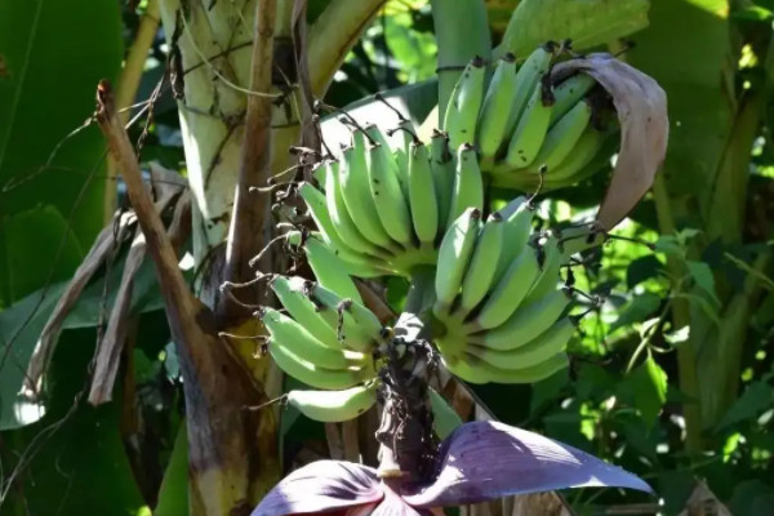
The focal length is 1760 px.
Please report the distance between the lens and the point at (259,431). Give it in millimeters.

~2159 mm.

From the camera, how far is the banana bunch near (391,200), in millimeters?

~1746 mm.

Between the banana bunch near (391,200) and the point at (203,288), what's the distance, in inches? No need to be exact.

~21 in.

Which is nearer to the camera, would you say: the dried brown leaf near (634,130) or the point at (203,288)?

The dried brown leaf near (634,130).

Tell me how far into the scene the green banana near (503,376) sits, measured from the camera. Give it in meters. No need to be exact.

~1.80 m.

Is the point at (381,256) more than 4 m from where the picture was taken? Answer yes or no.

No.

